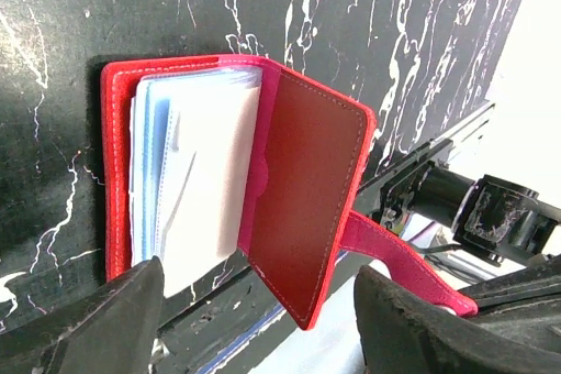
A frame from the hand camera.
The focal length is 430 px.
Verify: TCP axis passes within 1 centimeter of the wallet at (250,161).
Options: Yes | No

No

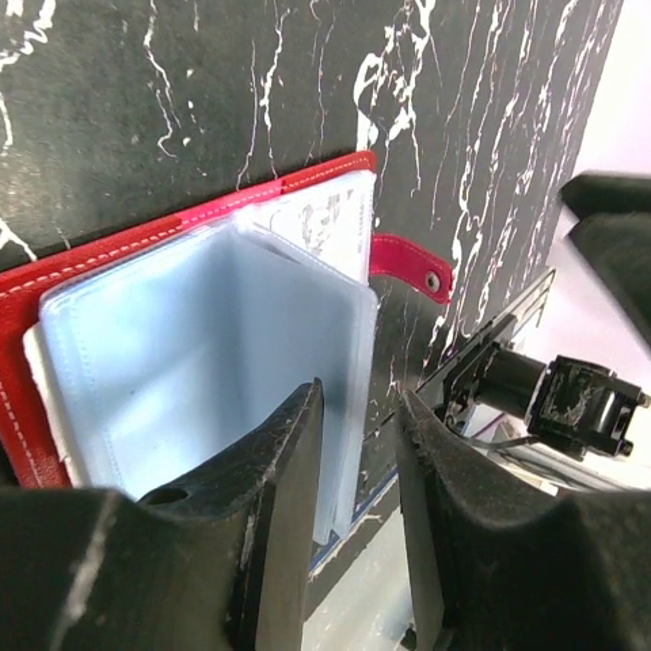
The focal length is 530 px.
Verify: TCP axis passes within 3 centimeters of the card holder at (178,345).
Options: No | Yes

No

